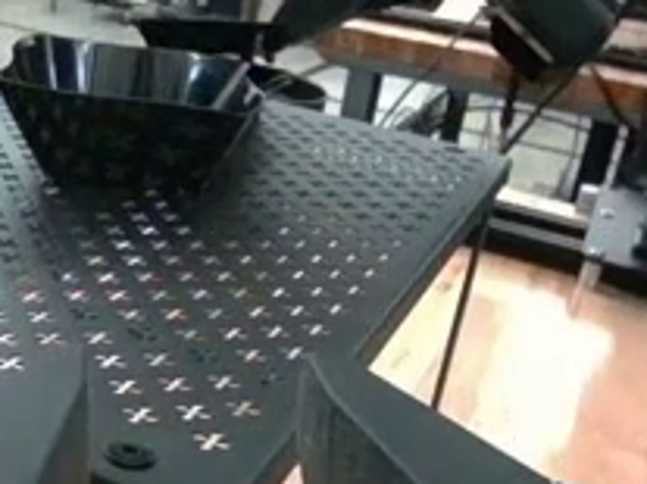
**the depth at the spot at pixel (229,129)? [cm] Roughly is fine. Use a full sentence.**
The z-distance from the camera to the spot at pixel (229,129) is 34 cm.

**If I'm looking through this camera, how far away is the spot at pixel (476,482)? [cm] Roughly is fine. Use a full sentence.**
Looking through the camera, the spot at pixel (476,482) is about 8 cm away.

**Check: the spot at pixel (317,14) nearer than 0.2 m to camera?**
no

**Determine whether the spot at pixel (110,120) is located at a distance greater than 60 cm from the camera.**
no

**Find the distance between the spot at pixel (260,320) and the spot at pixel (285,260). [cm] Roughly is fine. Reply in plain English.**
Straight-line distance, the spot at pixel (260,320) to the spot at pixel (285,260): 5 cm.

